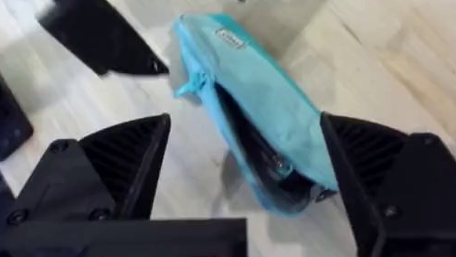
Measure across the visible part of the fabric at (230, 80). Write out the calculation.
Physical size ≈ 19.6 cm
Endpoints: (181, 16), (303, 175)
Apparent size = √((303 - 181)² + (175 - 16)²) = 200 px
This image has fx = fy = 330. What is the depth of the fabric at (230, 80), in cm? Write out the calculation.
Depth = focal length · physical size / apparent size = 330 · 19.6 / 200 = 32.3 cm
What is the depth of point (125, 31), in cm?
24.4
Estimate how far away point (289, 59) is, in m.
0.377
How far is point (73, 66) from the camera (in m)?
0.433
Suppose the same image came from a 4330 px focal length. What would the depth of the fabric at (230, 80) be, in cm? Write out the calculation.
Depth = focal length · physical size / apparent size = 4330 · 19.6 / 200 = 424.3 cm
